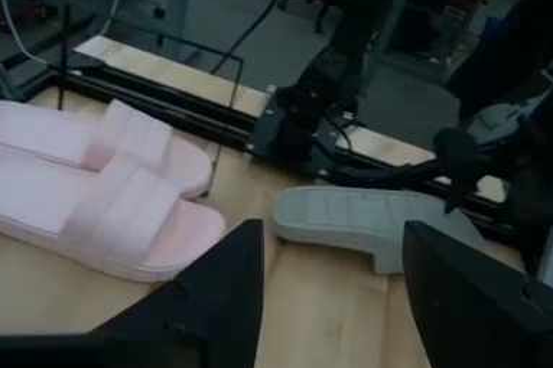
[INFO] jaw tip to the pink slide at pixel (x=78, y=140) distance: 44.7 cm
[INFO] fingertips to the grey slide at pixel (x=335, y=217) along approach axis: 40.2 cm
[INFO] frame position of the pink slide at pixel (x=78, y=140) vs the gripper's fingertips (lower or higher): Higher
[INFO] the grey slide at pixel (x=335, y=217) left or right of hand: Right
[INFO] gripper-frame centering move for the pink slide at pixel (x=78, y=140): 23.5 cm to the left, then 8.6 cm down
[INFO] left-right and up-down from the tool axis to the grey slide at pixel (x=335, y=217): 4.0 cm to the right, then 19.0 cm down
